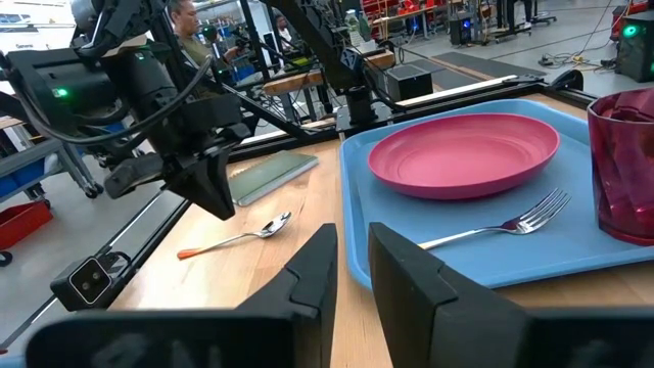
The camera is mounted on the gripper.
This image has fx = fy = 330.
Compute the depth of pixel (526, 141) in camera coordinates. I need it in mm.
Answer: 467
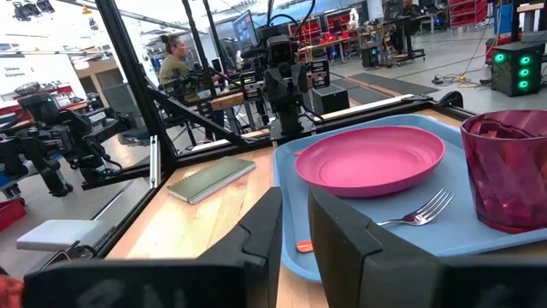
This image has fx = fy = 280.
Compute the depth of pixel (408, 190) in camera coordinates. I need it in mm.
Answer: 422
